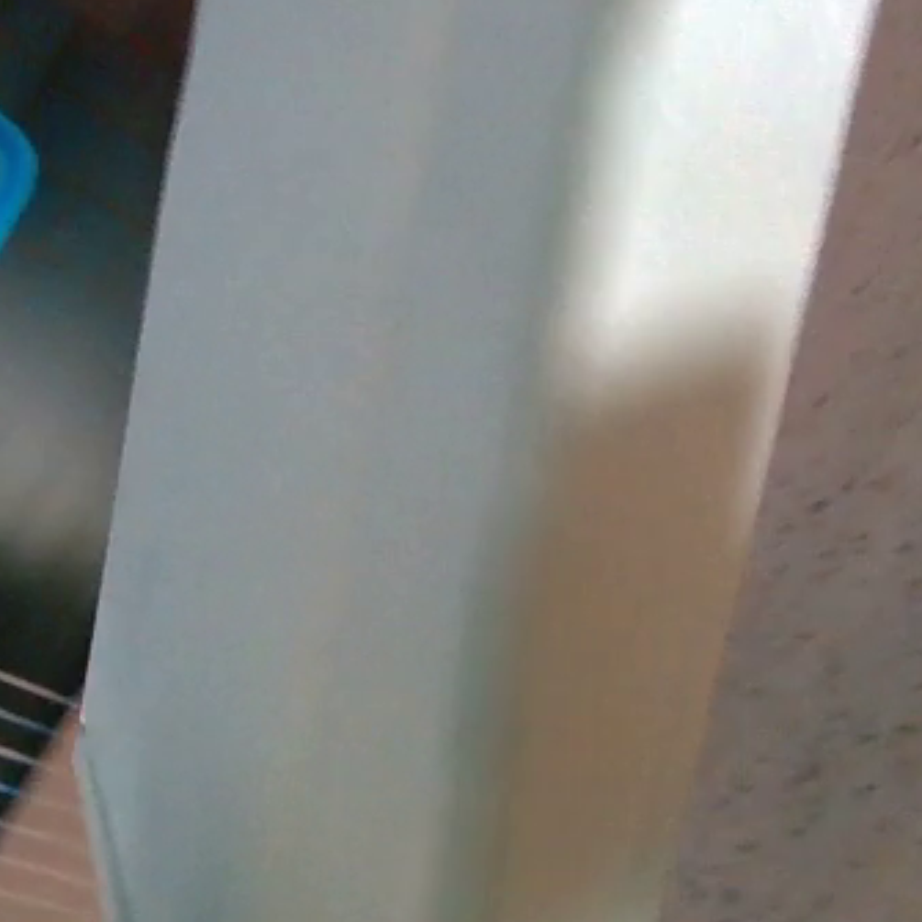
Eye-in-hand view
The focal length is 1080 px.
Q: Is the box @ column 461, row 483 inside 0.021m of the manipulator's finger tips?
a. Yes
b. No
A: b
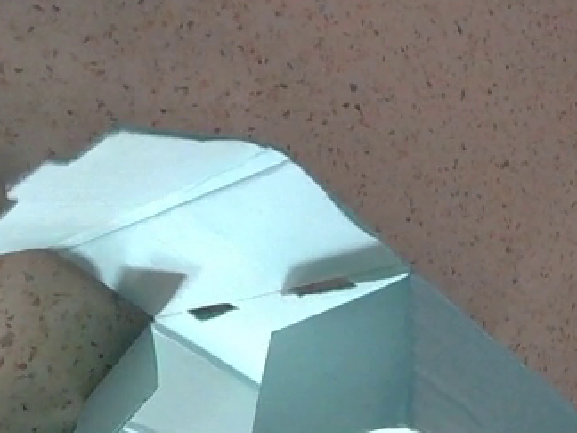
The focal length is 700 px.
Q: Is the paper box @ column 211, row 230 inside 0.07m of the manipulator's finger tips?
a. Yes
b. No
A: b
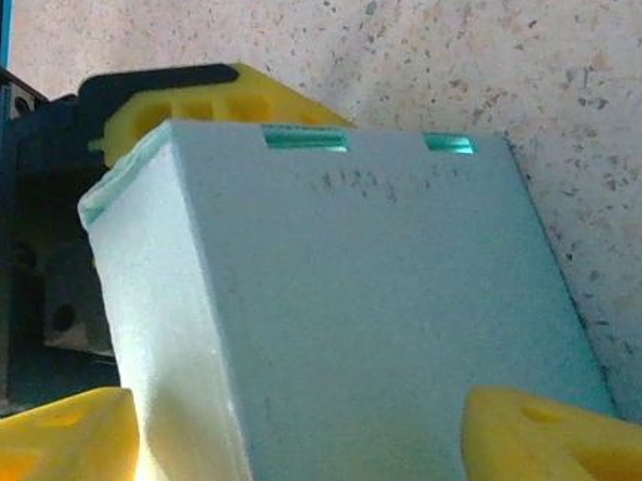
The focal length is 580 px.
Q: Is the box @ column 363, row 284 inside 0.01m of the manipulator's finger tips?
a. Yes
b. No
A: b
